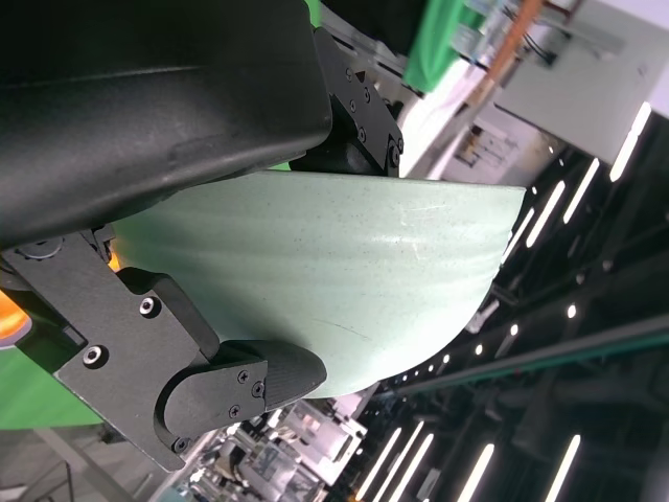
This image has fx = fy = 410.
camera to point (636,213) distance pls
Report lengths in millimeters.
4844 millimeters from the camera.

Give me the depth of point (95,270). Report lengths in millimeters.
72 millimeters.

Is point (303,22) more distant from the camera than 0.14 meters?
No.

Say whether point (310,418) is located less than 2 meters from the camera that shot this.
No.

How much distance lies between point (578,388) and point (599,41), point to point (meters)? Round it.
Estimated: 4.07 meters.

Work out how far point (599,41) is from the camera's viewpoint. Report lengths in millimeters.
1168 millimeters.

